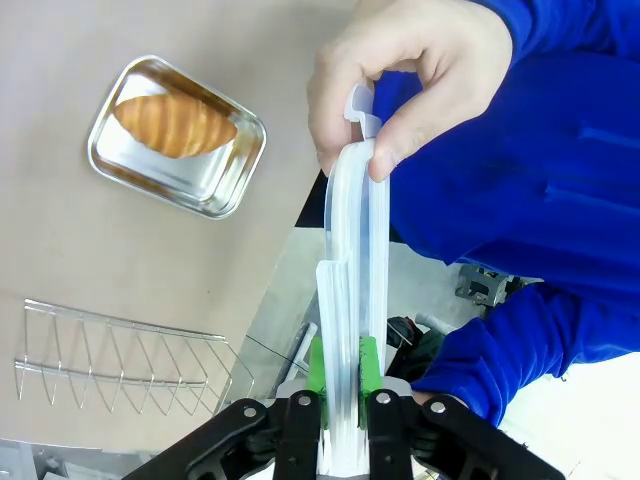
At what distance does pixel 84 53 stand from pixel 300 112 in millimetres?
301

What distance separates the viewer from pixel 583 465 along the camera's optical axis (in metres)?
2.859

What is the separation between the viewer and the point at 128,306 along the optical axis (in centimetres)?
40.8

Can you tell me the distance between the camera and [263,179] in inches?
19.13

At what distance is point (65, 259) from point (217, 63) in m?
0.289

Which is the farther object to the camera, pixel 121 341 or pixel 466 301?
pixel 466 301

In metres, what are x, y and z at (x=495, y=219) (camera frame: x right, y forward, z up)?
(0.207, 0.396, 0.035)

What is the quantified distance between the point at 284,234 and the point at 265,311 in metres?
1.286

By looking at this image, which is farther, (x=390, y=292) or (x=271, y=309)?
(x=390, y=292)

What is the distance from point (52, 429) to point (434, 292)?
9.700 feet

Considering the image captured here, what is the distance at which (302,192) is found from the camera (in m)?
0.538

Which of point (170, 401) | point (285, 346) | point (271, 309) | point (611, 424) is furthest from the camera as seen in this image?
point (611, 424)

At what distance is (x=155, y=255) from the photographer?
1.362 ft

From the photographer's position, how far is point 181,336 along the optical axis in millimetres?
474

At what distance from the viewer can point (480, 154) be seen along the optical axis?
379 mm

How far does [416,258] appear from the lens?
260.1cm

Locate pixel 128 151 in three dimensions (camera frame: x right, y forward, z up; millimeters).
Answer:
(-211, 351, 107)
